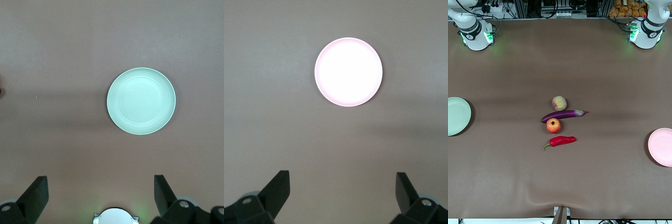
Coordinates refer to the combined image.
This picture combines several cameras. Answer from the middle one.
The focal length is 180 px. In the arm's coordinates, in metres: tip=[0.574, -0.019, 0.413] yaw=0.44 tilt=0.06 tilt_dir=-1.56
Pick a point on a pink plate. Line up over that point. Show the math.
Pink plate: pixel (348, 71)
Where the gripper would land: (354, 115)
Gap right in the image ≈ -0.016 m
Gap up in the image ≈ 0.135 m
Image right, in the arm's axes = (cos(yaw), sin(yaw)) = (cos(0.44), sin(0.44)) = (0.905, 0.426)
Image up, in the arm's axes = (-sin(yaw), cos(yaw)) = (-0.426, 0.905)
Move = gap right × image right + gap up × image up = -0.016 × (0.905, 0.426) + 0.135 × (-0.426, 0.905) = (-0.072, 0.115) m
Goal = tip + move = (0.574, -0.019) + (-0.072, 0.115) = (0.502, 0.096) m
Length of the move = √((-0.072)² + 0.115²) = 0.136 m
Already lined up (within 0.02 m)? 0.136 ≥ 0.02, so no
